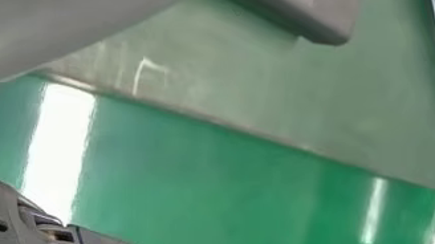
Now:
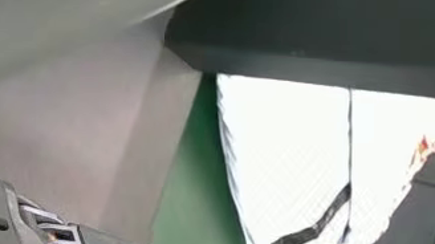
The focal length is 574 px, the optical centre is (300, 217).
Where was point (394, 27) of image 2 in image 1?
out of view
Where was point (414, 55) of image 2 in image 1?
out of view
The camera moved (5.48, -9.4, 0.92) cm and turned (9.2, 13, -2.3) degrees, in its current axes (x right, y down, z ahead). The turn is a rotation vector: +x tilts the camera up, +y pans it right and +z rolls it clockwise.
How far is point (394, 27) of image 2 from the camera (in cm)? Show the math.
Match in image 1: out of view, so can't triangulate
Depth by eye ~ 24.7 cm
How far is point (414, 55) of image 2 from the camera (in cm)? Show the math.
Match in image 1: out of view, so can't triangulate
Depth by eye ~ 24.4 cm
